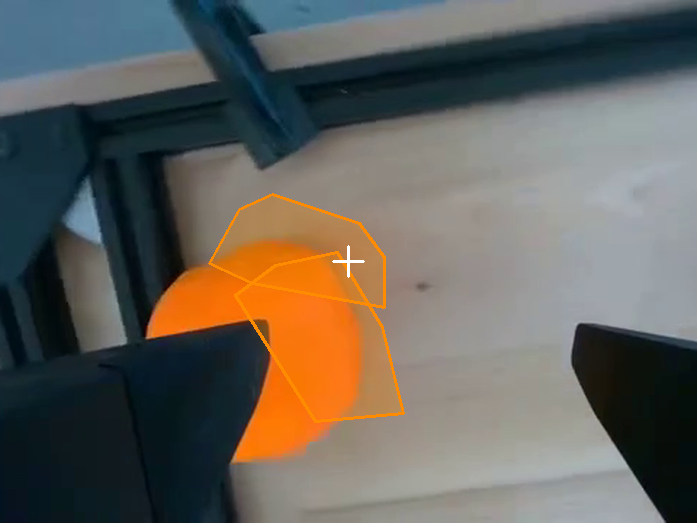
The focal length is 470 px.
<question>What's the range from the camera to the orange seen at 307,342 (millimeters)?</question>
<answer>148 mm</answer>
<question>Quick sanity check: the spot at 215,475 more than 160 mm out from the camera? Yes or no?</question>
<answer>No</answer>
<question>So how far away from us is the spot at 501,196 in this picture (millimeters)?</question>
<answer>184 mm</answer>
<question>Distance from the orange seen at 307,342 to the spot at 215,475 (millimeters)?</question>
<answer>62 mm</answer>
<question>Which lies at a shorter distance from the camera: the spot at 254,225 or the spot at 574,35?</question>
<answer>The spot at 574,35</answer>
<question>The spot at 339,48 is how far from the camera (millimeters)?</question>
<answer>183 mm</answer>
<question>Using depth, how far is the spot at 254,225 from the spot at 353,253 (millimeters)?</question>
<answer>43 mm</answer>
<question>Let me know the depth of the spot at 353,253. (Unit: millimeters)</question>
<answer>195 mm</answer>
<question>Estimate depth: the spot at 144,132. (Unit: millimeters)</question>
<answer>187 mm</answer>
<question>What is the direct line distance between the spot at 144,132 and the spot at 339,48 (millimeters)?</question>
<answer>82 mm</answer>
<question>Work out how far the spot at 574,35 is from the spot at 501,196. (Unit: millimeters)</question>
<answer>62 mm</answer>
